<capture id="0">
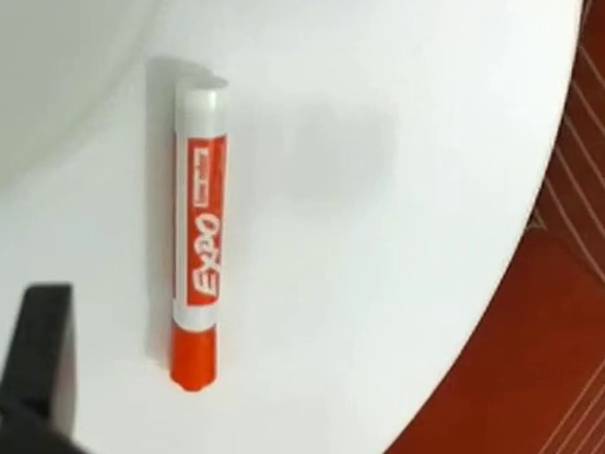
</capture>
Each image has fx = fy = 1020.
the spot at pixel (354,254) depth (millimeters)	392
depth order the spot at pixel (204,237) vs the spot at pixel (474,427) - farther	spot at pixel (474,427)
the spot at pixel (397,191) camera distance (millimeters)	385
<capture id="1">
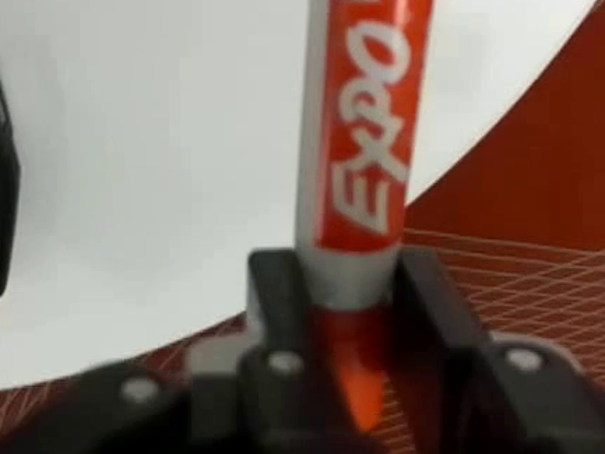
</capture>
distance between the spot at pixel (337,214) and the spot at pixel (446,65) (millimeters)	217
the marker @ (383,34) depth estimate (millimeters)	143
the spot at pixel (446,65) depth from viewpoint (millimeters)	362
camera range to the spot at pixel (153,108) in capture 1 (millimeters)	353
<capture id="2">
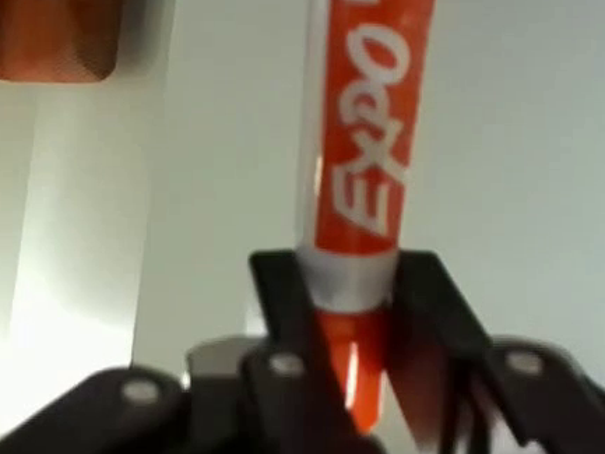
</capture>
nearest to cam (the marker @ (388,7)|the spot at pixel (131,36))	marker @ (388,7)
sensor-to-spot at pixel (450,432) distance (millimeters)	139
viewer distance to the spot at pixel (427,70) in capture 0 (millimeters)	367
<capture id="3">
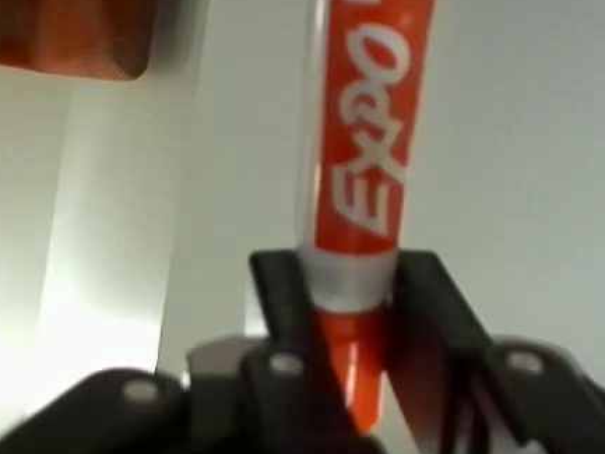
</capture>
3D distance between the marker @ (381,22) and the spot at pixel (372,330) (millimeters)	48
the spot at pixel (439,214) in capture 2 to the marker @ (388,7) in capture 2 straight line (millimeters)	4186
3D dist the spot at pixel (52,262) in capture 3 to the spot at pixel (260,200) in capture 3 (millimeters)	1553
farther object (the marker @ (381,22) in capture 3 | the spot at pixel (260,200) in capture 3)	spot at pixel (260,200) in capture 3
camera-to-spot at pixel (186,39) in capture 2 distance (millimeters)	3620
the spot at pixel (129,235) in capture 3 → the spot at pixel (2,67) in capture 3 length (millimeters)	1219
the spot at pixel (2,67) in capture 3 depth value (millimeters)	4637
